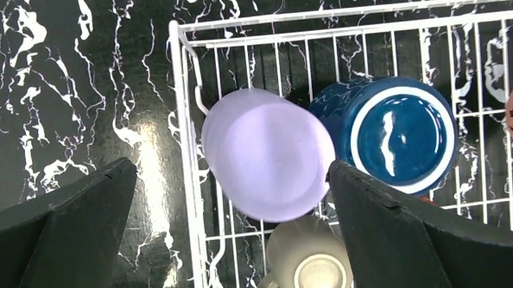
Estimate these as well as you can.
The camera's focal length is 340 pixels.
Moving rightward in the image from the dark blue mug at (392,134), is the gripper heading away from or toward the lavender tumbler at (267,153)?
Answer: away from
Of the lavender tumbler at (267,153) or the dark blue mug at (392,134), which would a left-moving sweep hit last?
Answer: the lavender tumbler
